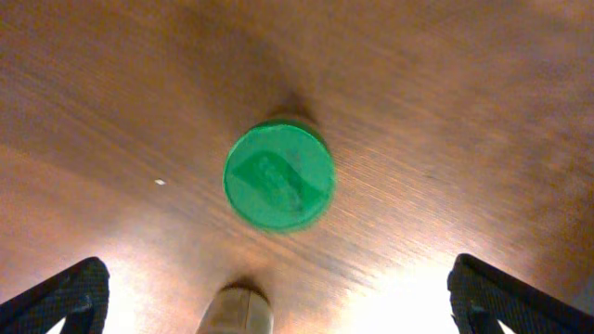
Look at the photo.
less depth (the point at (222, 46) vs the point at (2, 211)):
point at (222, 46)
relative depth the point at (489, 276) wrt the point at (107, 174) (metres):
-0.190
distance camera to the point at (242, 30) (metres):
0.236
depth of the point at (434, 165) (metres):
0.256
